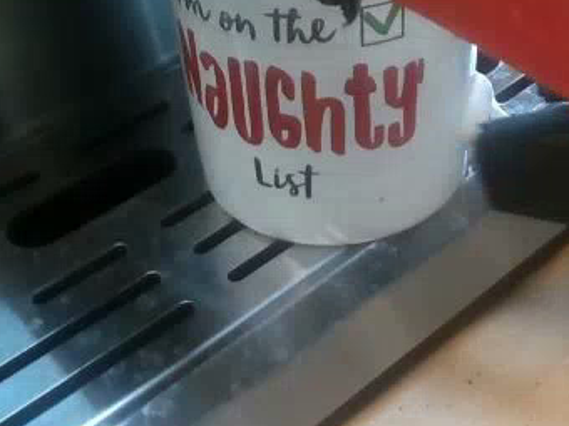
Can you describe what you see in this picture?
A white mug with red and black lettering about the naughty list stands on a slotted metal tray, with a tan surface at the lower right.
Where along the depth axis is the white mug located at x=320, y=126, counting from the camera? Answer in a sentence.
Looking through the camera, the white mug located at x=320, y=126 is about 24.4 centimetres away.
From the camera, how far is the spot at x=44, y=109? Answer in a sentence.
Relative to the camera, the spot at x=44, y=109 sits at a depth of 32.5 centimetres.
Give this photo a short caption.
Naughty List mug on a drip tray
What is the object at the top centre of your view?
A white mug with lettering
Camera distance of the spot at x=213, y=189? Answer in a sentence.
Looking through the camera, the spot at x=213, y=189 is about 29.2 centimetres away.
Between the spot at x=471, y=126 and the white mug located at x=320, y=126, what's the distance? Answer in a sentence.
Going straight from the spot at x=471, y=126 to the white mug located at x=320, y=126 covers 5.2 centimetres.
